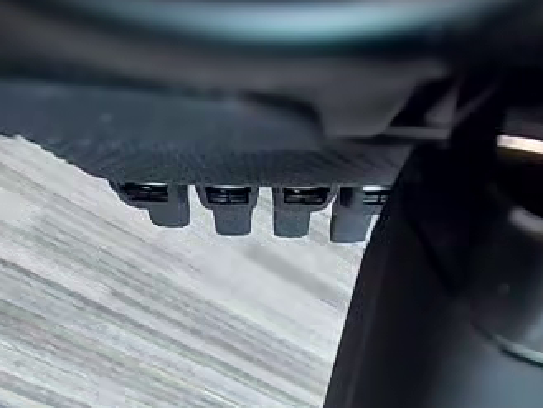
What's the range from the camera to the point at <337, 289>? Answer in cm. 64.4 centimetres
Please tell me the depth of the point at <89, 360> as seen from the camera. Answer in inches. 20.3 inches
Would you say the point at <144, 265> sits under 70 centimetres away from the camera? yes
